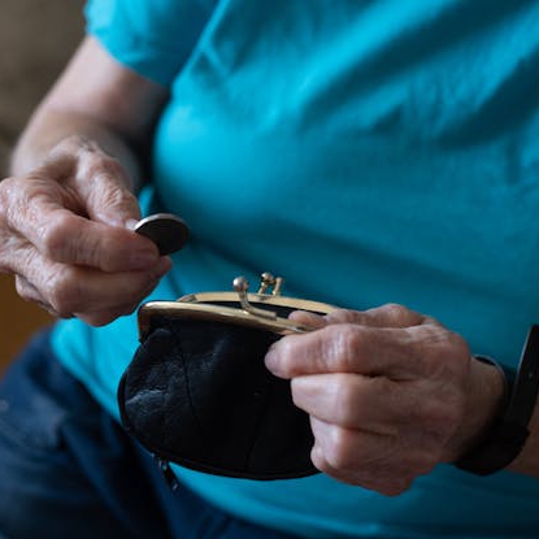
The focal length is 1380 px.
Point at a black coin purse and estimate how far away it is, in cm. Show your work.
Pixel: (217, 385)
Endpoints: (194, 294), (246, 476)
Apparent span = sqrt((246 - 194)^2 + (476 - 294)^2) = 189 px
Physical span ≈ 8.5 cm
Distance from the camera = focal length * physical span / apparent span = 1380 * 8.5 / 189 = 62.1 cm
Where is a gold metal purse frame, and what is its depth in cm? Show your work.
Pixel: (237, 307)
Endpoints: (140, 309), (333, 307)
Apparent span = sqrt((333 - 140)^2 + (309 - 307)^2) = 193 px
Physical span ≈ 8.2 cm
Distance from the camera = focal length * physical span / apparent span = 1380 * 8.2 / 193 = 58.6 cm
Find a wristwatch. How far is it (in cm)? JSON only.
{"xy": [512, 409], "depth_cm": 60.7}
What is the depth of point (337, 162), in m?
0.70
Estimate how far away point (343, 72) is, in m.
0.69
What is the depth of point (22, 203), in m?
0.63
